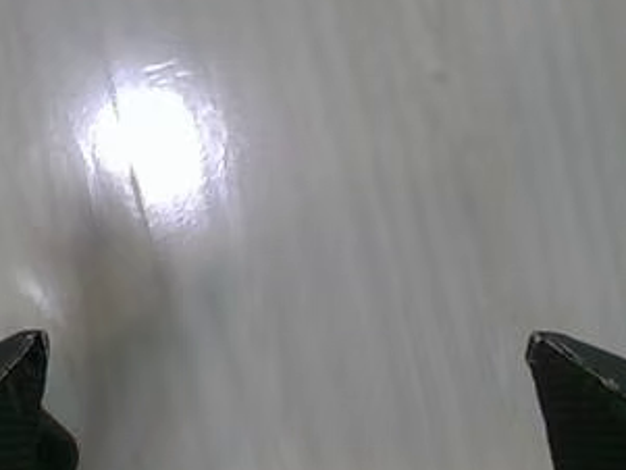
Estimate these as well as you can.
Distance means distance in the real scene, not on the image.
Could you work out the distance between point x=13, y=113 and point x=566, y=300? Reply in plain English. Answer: Point x=13, y=113 and point x=566, y=300 are 18.1 inches apart.
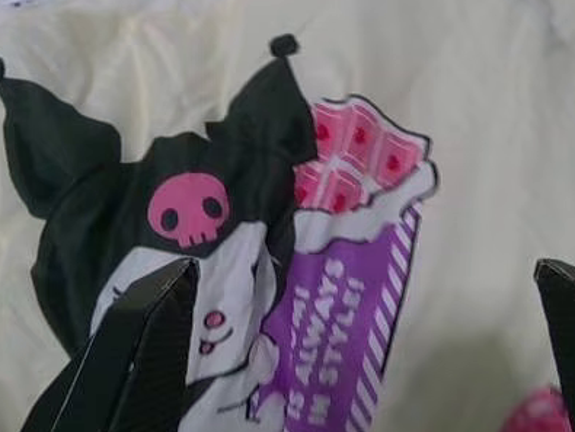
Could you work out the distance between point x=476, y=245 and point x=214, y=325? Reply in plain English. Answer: Point x=476, y=245 and point x=214, y=325 are 5.3 inches apart.
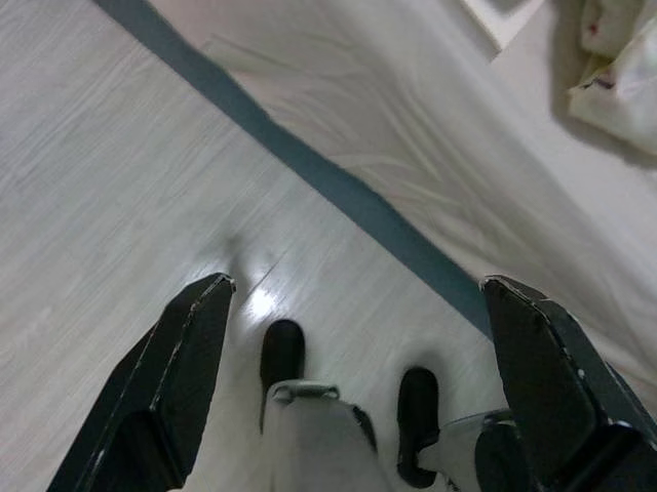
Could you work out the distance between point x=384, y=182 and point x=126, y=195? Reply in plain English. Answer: Point x=384, y=182 and point x=126, y=195 are 15.4 inches apart.
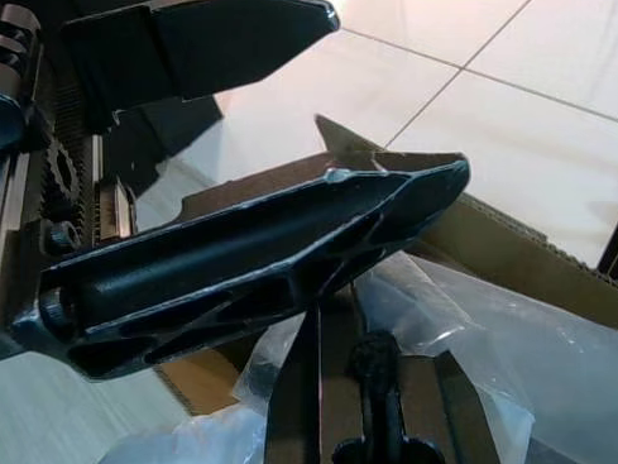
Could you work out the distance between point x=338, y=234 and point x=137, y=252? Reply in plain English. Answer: Point x=338, y=234 and point x=137, y=252 are 1.2 inches apart.
